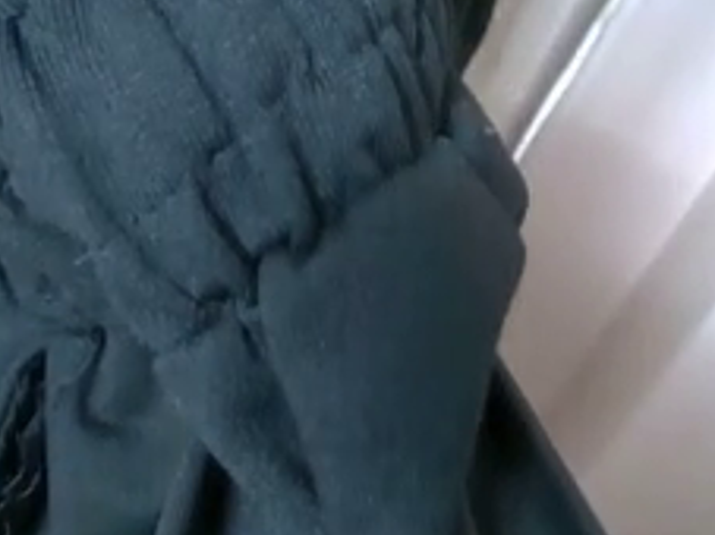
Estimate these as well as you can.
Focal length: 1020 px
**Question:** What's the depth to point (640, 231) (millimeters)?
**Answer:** 807mm or so.

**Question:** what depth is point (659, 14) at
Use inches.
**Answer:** Roughly 29.3in from the viewpoint.

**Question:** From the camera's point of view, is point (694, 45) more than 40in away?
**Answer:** no

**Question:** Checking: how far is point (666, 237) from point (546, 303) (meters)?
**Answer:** 0.125m or so.

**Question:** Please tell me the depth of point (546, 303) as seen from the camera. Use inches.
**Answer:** It's 34.7in away.

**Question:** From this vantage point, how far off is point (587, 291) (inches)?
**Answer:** It's roughly 33.7in from the lens.

